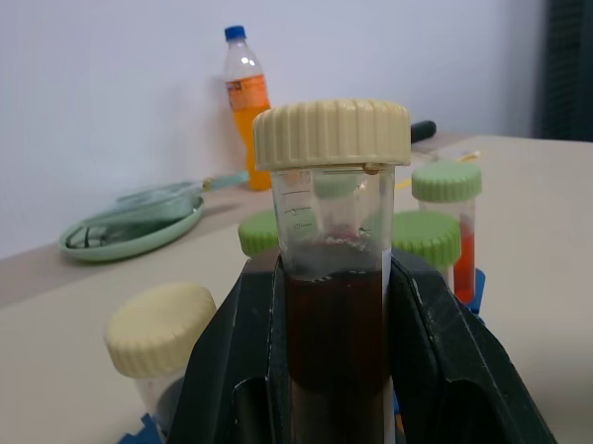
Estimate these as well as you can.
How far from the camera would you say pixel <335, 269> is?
0.078 meters, roughly.
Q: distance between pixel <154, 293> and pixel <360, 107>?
Somewhere around 0.104 meters.
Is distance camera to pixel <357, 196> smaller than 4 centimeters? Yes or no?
no
